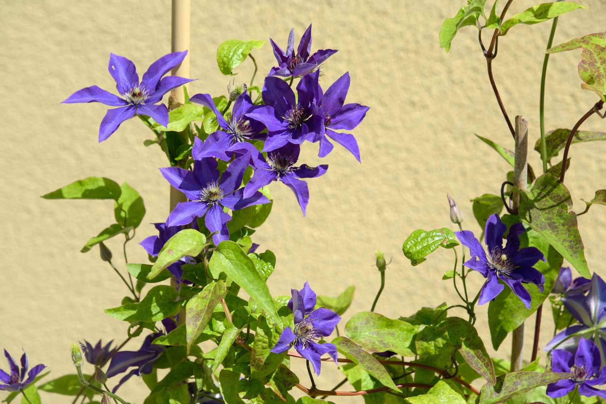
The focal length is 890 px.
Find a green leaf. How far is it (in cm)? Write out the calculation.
Location: (510, 303)
Edges: (493, 346), (549, 245)
Apparent size = sqrt((549 - 493)^2 + (346 - 245)^2) = 115 px
Actual size: about 11.8 cm
Depth = focal length * actual size / apparent size = 890 * 11.8 / 115 = 91.3 cm
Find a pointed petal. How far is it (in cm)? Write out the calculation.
Location: (95, 97)
Edges: (61, 101), (126, 101)
Apparent size = 126 - 61 = 65 px
Actual size: about 6.2 cm
Depth = focal length * actual size / apparent size = 890 * 6.2 / 65 = 84.9 cm
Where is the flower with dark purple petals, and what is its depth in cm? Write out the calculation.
Location: (133, 91)
Edges: (64, 102), (186, 54)
Apparent size = sqrt((186 - 64)^2 + (102 - 54)^2) = 131 px
Actual size: about 12.7 cm
Depth = focal length * actual size / apparent size = 890 * 12.7 / 131 = 86.3 cm
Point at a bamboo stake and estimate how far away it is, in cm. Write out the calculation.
Location: (515, 200)
Edges: (513, 371), (520, 115)
Apparent size = sqrt((520 - 513)^2 + (371 - 115)^2) = 256 px
Actual size: about 25.9 cm
Depth = focal length * actual size / apparent size = 890 * 25.9 / 256 = 90.0 cm
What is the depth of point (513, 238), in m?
0.896
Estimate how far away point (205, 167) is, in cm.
83.4
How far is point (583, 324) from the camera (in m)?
1.017
